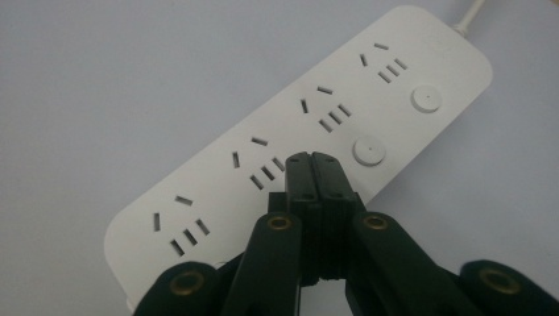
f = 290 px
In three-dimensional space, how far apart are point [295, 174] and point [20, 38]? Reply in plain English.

Approximately 21.3 cm.

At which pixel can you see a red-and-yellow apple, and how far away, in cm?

I don't see the red-and-yellow apple anywhere in the frame.

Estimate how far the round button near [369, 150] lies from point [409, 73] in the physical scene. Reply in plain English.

Around 4.9 cm.

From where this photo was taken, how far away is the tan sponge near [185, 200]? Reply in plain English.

I'd need a view that shows the tan sponge, and this one doesn't.

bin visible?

no

